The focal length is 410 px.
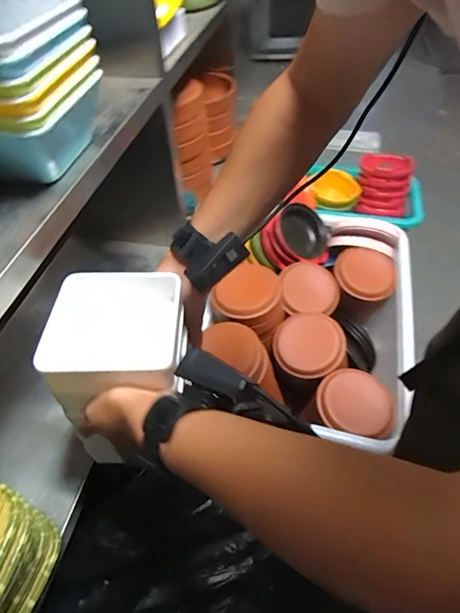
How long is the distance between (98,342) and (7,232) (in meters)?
0.13

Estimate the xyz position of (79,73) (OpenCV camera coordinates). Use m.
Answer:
(-0.151, -0.234, 0.414)

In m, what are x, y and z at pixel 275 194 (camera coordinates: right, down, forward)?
(0.050, -0.123, 0.452)

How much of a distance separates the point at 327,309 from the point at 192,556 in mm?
704

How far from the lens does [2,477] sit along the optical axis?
1.838 feet

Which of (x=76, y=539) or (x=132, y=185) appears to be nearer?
(x=76, y=539)

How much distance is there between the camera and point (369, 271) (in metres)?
1.11

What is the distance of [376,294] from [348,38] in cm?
80.0

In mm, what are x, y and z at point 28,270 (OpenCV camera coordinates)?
(-187, -34, 384)

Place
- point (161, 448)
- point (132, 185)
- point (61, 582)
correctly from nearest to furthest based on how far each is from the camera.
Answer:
point (161, 448) < point (61, 582) < point (132, 185)

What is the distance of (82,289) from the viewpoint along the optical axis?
425 mm

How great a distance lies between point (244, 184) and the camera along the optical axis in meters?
0.44

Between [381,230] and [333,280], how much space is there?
0.23m

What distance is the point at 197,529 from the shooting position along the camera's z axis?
22.39 inches

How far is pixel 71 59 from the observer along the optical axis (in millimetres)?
401

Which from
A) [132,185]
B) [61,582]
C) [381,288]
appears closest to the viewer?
[61,582]

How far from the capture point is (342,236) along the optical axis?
120.9 cm

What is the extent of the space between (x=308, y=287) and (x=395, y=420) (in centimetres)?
39.9

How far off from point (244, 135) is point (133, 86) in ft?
0.76

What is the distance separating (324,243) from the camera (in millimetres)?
1239

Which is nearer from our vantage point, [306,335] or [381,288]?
[306,335]

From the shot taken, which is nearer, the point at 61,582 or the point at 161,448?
the point at 161,448

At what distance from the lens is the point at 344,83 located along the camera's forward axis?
39.6 cm
